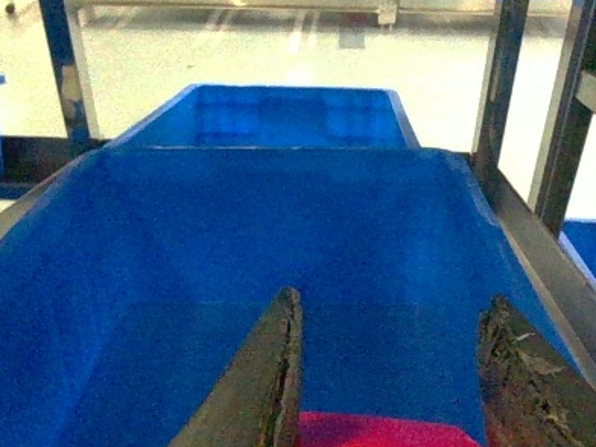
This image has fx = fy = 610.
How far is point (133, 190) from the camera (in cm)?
55.5
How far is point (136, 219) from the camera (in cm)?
56.4
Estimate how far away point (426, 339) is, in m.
0.56
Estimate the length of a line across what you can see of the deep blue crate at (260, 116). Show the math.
Physical size: about 33.7 cm
Endpoints: (153, 115), (406, 118)
Size in pixels = sqrt((406 - 153)^2 + (118 - 115)^2) = 253 px
